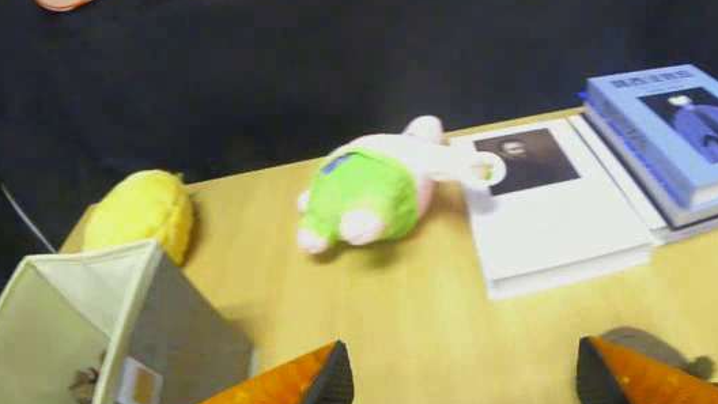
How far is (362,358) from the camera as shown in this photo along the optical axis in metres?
0.384

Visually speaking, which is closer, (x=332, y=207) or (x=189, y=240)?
(x=332, y=207)

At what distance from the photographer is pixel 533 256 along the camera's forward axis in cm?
37.8

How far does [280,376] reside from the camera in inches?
4.98

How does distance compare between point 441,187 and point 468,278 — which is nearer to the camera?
point 468,278

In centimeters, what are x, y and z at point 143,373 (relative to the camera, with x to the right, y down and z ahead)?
(-15.2, 13.2, 25.6)

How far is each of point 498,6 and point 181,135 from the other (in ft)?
2.061

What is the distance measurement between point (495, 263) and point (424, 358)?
4.62 inches

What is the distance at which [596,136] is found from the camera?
0.493 meters

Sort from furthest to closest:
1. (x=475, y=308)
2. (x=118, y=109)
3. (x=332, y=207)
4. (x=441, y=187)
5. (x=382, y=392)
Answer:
(x=118, y=109)
(x=441, y=187)
(x=332, y=207)
(x=475, y=308)
(x=382, y=392)

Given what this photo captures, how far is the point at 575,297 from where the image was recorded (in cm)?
36.4

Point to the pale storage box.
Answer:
(104, 343)

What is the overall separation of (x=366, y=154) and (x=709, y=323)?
37.1 cm

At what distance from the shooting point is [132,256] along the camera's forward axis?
1.049 ft

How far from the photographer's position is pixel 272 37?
2.196ft

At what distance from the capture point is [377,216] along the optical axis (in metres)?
0.419

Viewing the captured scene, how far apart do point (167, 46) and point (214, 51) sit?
9.2 centimetres

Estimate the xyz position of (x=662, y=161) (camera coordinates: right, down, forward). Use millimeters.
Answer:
(279, -39, 342)
